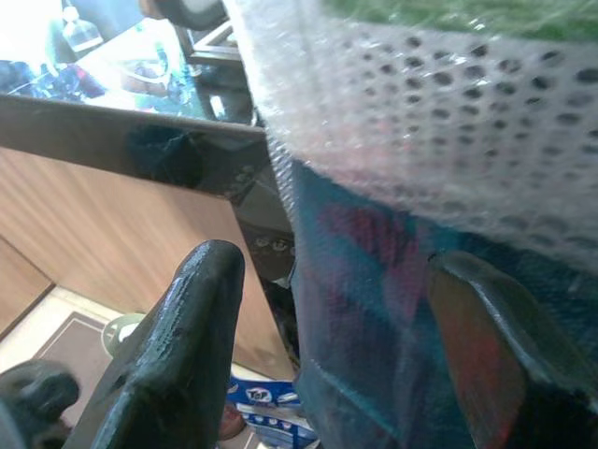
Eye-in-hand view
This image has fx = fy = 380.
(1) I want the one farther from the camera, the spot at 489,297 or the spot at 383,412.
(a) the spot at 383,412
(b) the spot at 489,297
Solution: (a)
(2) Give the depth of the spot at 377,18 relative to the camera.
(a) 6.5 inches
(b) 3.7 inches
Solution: (b)
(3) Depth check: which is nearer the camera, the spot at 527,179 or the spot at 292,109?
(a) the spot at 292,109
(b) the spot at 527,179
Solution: (b)
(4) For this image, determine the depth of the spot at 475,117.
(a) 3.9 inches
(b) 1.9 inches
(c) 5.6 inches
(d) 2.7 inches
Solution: (a)
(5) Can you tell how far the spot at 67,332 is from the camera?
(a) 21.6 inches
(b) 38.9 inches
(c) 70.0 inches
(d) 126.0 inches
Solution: (b)
